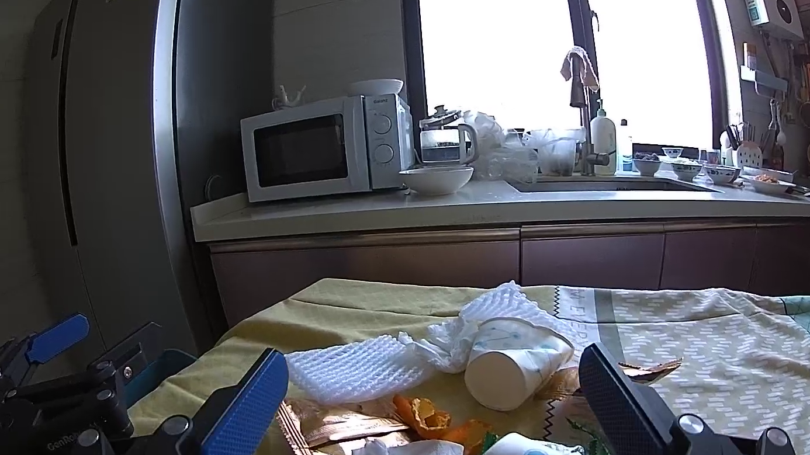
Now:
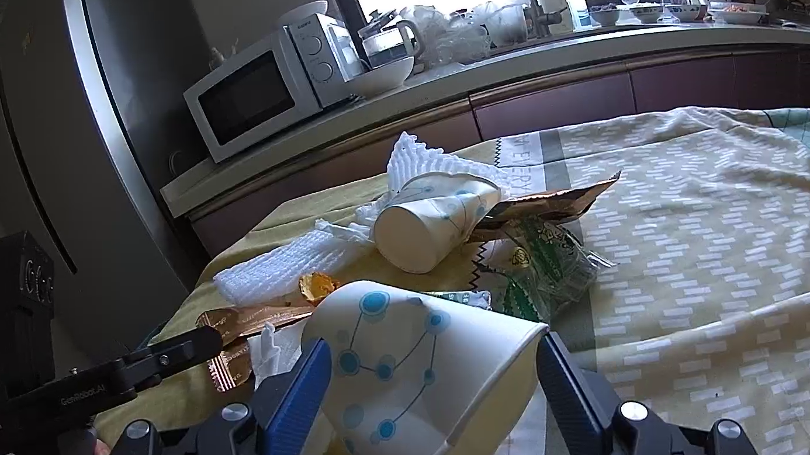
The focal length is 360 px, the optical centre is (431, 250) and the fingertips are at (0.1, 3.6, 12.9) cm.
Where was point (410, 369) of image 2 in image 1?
out of view
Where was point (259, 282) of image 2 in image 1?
[348, 386]
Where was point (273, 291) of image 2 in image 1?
[359, 397]
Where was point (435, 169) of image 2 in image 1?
[521, 316]
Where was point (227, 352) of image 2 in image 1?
[318, 453]
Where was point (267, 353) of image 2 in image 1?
out of view
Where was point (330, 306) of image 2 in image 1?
out of view
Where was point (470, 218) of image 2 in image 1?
[551, 372]
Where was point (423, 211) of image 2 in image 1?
[523, 363]
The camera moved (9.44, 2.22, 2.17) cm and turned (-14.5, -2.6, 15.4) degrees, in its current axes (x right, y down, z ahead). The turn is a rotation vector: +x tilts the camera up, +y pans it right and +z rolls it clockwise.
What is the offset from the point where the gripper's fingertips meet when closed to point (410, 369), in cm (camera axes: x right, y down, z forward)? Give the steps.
Same point in image 1: out of view, so can't triangulate
Estimated depth ~ 11.4 cm
Right of the camera = (x - centre x) * depth / focal length = (410 - 431) * 11.4 / 360 = -0.7 cm
Down from the camera = (y - centre y) * depth / focal length = (369 - 250) * 11.4 / 360 = 3.8 cm
Offset = (right, down, depth) - fingertips = (-0.7, 3.8, 11.4) - (0.1, 3.6, 12.9) = (-0.8, 0.2, -1.5) cm
Is that point where the fingertips would close? yes
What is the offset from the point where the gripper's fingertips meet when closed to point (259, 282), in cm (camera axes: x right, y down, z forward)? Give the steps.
Same point in image 1: (348, 386)
Lens distortion: too large to triangulate
Estimated depth ~ 23.9 cm
Right of the camera ~ -12.5 cm
Down from the camera ~ 2.3 cm
Offset = (right, down, depth) - fingertips = (-12.5, 2.3, 23.9) - (0.1, 3.6, 12.9) = (-12.6, -1.3, 11.0) cm
Is that point where the fingertips would close? no
